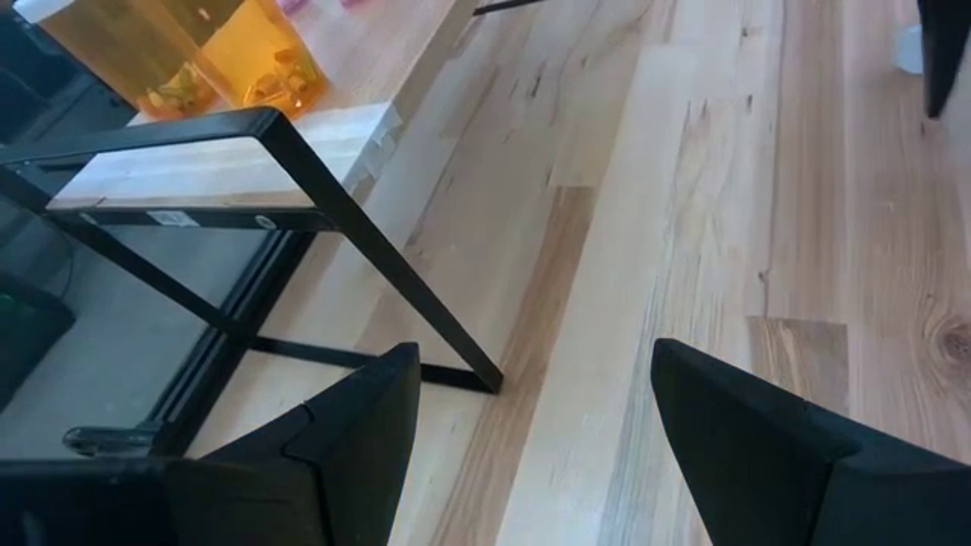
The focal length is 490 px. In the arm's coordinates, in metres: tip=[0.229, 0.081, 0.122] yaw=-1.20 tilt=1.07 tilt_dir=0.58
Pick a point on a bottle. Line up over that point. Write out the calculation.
Bottle: pixel (119, 37)
Going straight down, the gripper lands at: (624, 510)
Error right in the picture ≈ -0.159 m
Error up in the picture ≈ 0.155 m
Picture right, in the arm's axes = (cos(yaw), sin(yaw)) = (cos(-1.20), sin(-1.20)) = (0.362, -0.932)
Picture up, in the arm's axes = (-sin(yaw), cos(yaw)) = (0.932, 0.362)
Move = error right × picture right + error up × picture up = -0.159 × (0.362, -0.932) + 0.155 × (0.932, 0.362) = (0.087, 0.204) m
Target = tip + move = (0.229, 0.081) + (0.087, 0.204) = (0.316, 0.285) m
Length of the move = √(0.087² + 0.204²) = 0.222 m
Lined up already (within 0.02 m)? 0.222 ≥ 0.02, so no
